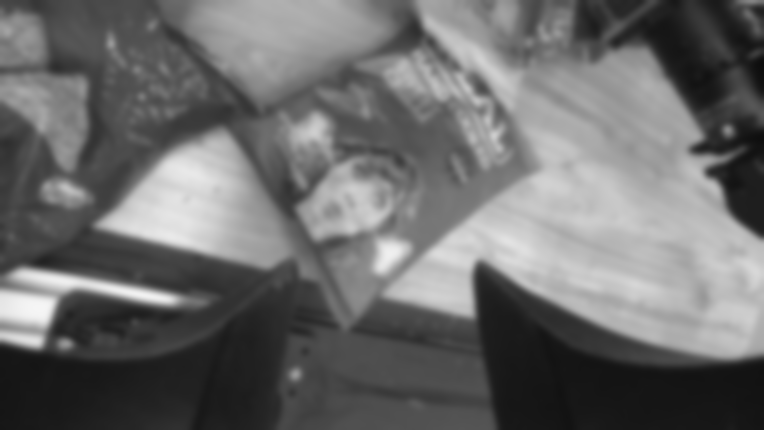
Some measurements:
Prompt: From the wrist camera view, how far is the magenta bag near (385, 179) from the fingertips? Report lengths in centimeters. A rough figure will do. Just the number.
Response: 17

